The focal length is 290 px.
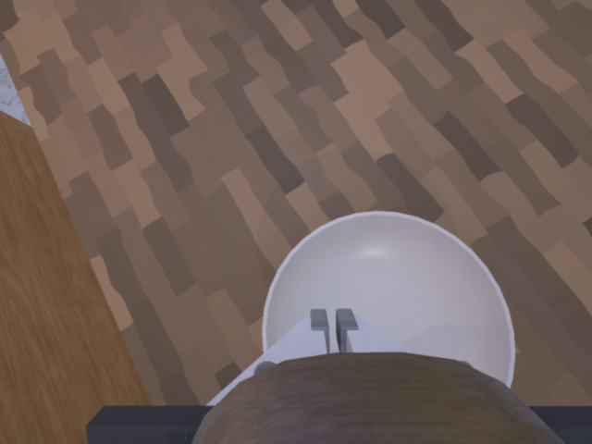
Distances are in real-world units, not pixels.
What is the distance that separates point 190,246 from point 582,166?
1.248 ft

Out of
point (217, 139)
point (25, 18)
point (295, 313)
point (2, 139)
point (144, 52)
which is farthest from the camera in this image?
point (2, 139)

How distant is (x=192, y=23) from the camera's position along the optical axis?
341 mm

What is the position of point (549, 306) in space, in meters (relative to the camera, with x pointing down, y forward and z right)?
(0.073, 0.249, 0.218)

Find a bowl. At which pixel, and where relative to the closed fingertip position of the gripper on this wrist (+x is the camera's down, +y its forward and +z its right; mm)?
(397, 289), offset (21, 144, 76)

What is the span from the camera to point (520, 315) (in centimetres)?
25.0

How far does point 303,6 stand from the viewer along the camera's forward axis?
333 mm

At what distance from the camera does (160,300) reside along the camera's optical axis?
277 millimetres

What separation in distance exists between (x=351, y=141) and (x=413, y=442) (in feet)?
0.945

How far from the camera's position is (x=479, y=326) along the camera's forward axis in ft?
0.744

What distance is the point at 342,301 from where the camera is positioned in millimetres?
260

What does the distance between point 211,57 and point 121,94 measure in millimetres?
110

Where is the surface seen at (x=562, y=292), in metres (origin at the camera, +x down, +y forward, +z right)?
(0.061, 0.251, 0.231)

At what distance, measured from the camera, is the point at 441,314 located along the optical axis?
0.247 metres

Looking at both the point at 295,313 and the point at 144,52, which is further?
the point at 144,52

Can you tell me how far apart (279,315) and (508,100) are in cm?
30.6

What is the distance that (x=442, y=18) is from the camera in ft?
1.034

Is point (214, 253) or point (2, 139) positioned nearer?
point (214, 253)
